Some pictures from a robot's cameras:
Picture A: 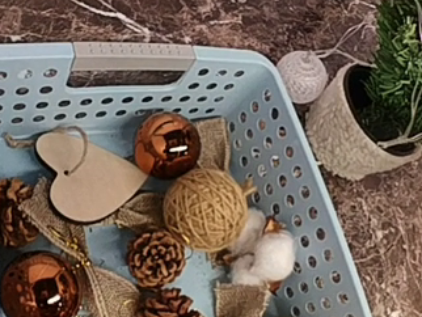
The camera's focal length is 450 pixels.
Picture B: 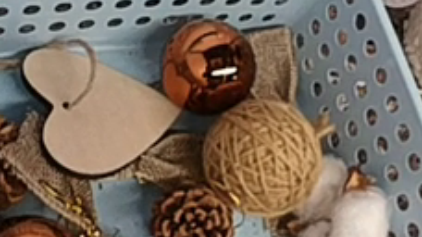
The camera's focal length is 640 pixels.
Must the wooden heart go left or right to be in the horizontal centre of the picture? Right.
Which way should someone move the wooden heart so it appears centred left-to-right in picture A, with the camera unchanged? Right.
